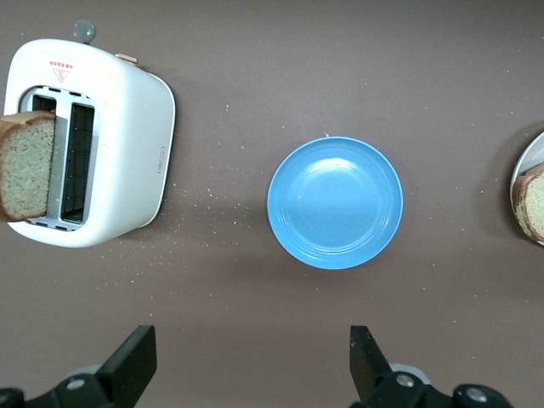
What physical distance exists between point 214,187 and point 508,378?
0.583 m

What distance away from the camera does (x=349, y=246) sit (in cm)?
51.1

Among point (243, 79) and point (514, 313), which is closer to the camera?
point (243, 79)

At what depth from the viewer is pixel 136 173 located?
1.300 feet

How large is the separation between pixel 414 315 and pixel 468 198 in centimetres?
20.6

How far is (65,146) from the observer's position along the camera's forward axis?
1.151ft

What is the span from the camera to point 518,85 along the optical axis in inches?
18.69

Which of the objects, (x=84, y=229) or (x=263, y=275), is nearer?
(x=84, y=229)

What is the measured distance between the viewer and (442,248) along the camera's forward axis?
1.696ft

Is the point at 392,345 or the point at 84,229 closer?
the point at 84,229

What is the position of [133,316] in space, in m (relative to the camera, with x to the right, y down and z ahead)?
(-0.238, 0.184, 0.552)

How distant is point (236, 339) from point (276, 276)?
131 mm

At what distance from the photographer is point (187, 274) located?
53.7 cm

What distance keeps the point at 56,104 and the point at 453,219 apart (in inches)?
21.93

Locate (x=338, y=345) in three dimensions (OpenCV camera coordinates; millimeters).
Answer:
(107, 231, 549)

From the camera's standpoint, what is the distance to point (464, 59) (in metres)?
0.471

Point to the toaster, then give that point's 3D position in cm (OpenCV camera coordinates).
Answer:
(120,144), at (-16.6, -6.7, 35.2)

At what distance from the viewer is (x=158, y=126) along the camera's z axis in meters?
0.432
